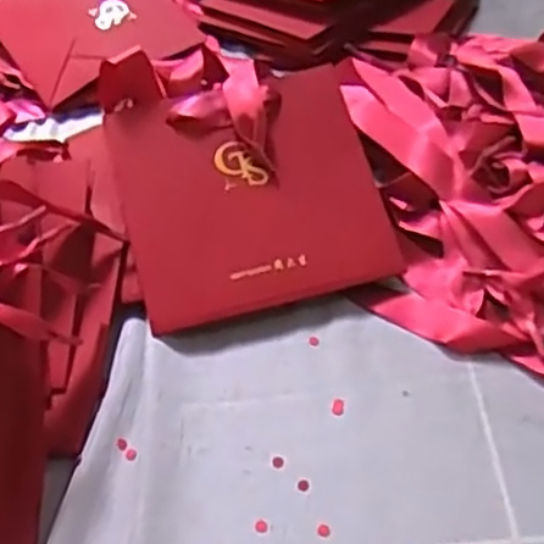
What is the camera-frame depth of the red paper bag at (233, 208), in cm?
47.0
